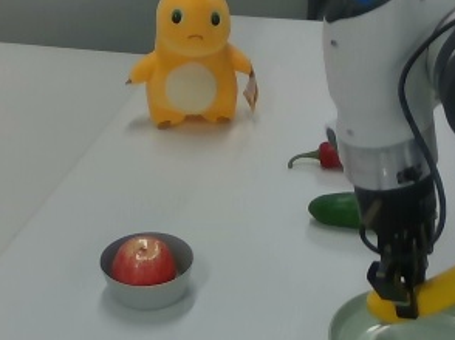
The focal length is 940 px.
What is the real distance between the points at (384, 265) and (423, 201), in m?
0.072
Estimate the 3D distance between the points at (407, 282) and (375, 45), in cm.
27.1
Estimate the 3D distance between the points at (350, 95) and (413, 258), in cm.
20.5
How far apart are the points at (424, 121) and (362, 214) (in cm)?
11.7
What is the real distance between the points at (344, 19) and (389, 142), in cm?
12.3
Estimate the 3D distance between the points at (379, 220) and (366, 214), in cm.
1.6
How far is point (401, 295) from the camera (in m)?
0.941
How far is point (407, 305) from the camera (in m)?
0.977
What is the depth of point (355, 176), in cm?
88.7
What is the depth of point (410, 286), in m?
0.961
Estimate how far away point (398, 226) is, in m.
0.905
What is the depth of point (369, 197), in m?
0.899
